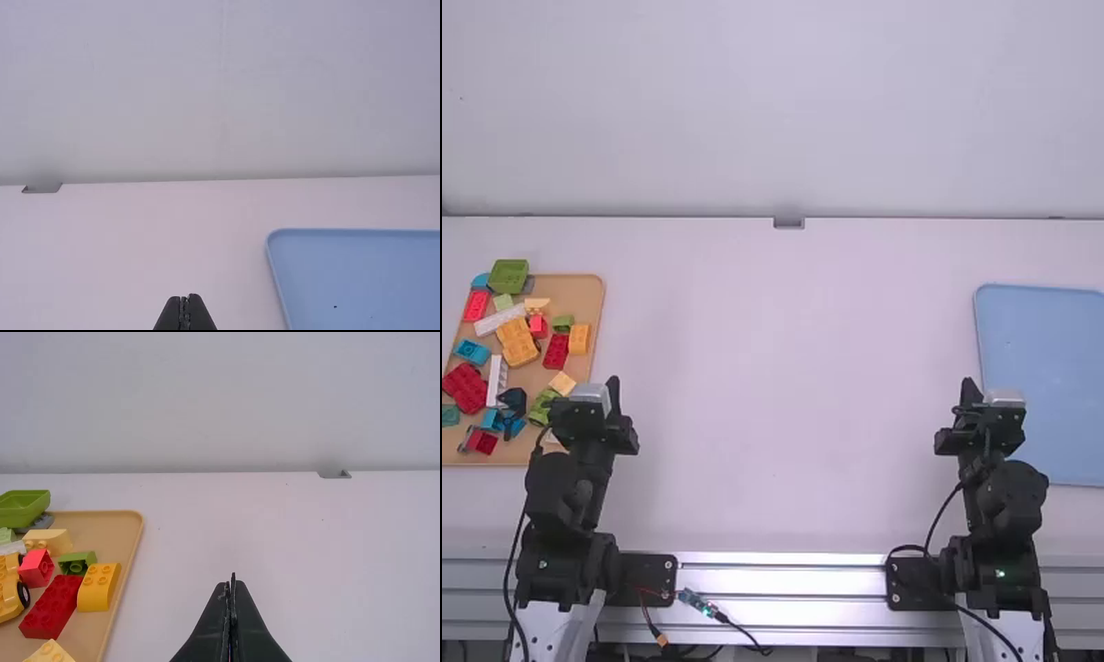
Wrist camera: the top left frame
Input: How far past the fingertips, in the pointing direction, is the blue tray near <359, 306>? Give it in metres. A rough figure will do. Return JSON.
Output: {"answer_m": 0.17}
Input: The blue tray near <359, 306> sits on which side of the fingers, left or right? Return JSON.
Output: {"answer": "right"}
